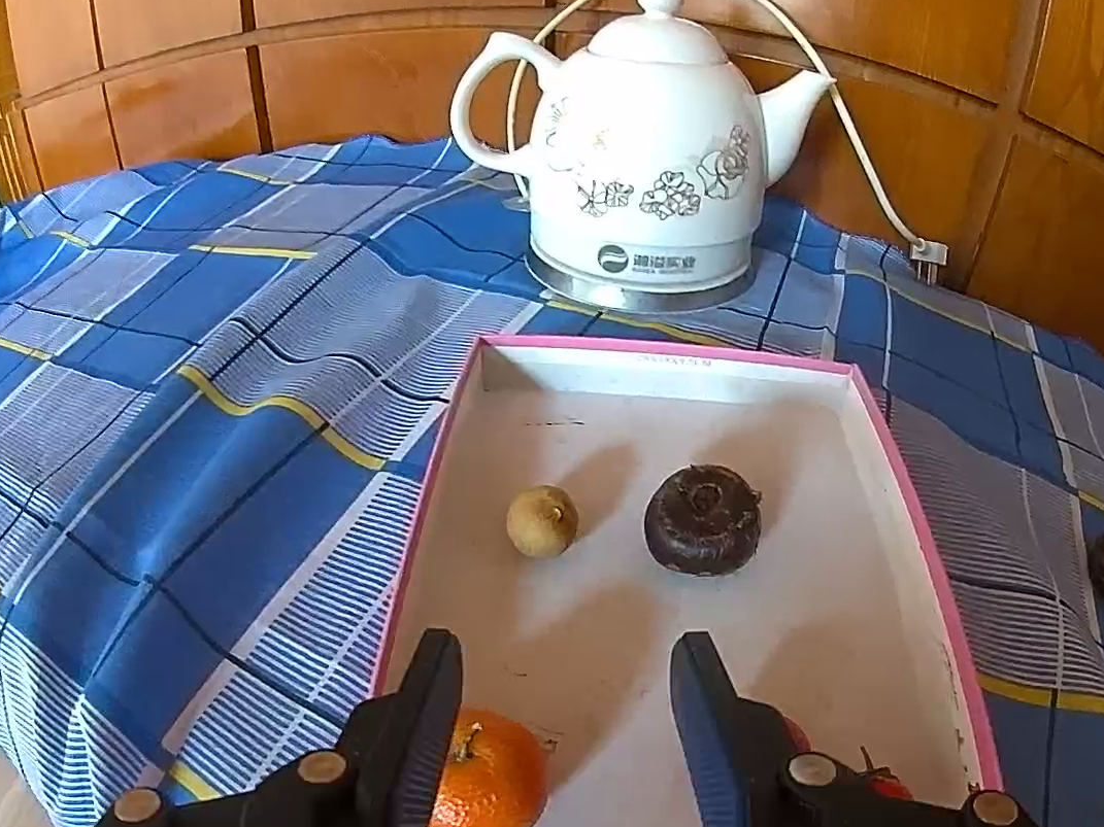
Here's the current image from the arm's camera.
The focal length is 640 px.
Ignore everything else; how wide is the small yellow fruit at pixel <542, 523>? In centimetres, please. Leave out the unit. Answer: 2.5
How wide must the gripper open to fit around the dark brown fruit at pixel <702, 523>? In centimetres, please. Leave out the unit. Answer: 4.2
Which is at less depth: the white kettle at pixel <650, 156> or the orange fruit at pixel <491, 797>? Answer: orange fruit
